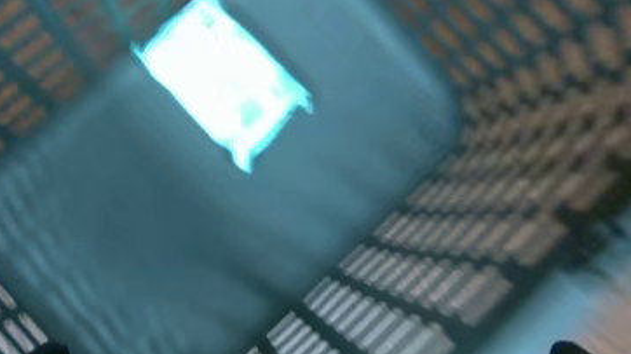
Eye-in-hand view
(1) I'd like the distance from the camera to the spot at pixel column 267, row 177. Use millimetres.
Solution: 444 millimetres
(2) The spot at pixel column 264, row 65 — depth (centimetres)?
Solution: 45.7 centimetres
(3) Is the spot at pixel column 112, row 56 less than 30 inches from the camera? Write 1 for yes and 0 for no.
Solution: 1
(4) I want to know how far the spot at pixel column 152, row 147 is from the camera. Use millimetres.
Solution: 433 millimetres
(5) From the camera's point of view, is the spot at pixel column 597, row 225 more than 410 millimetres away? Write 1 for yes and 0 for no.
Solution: 0
